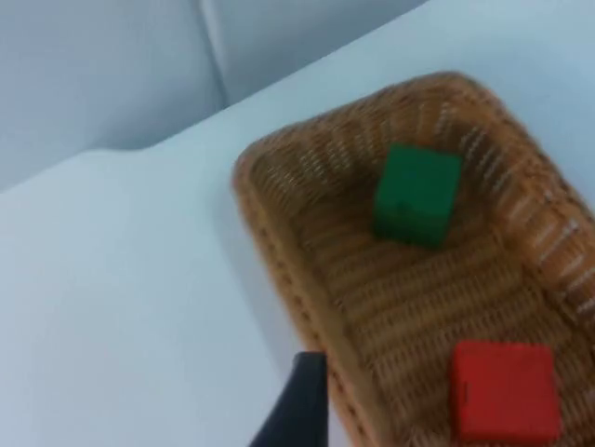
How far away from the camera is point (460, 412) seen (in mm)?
307

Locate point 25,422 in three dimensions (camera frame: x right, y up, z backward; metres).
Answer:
(-0.179, -0.123, -0.374)

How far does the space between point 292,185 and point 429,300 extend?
4.94 inches

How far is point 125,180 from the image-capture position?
1.503 feet

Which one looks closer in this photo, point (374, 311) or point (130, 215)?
point (374, 311)

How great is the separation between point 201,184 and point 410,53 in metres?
0.22

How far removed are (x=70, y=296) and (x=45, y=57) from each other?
0.545ft

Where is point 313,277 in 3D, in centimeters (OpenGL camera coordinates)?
(0.9, -3.1, -39.3)

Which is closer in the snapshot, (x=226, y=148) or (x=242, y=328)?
(x=242, y=328)

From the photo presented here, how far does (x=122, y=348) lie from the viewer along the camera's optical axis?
394mm

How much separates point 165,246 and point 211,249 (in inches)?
1.37

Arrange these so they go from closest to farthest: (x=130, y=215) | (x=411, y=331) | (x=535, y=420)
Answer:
(x=535, y=420) < (x=411, y=331) < (x=130, y=215)

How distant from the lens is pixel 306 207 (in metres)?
0.42

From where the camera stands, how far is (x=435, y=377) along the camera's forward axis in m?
0.36

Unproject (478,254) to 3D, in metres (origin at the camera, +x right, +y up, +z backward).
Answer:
(0.124, -0.015, -0.400)

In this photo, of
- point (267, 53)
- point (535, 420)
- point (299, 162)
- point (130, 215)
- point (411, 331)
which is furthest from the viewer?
point (267, 53)

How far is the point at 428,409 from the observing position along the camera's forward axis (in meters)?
0.35

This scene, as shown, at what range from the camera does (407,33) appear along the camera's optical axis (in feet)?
1.69

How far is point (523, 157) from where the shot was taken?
37.5 cm

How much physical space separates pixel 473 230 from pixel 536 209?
0.156 ft

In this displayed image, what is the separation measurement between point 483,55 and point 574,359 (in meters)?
0.27

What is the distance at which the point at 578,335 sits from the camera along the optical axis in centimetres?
36.8
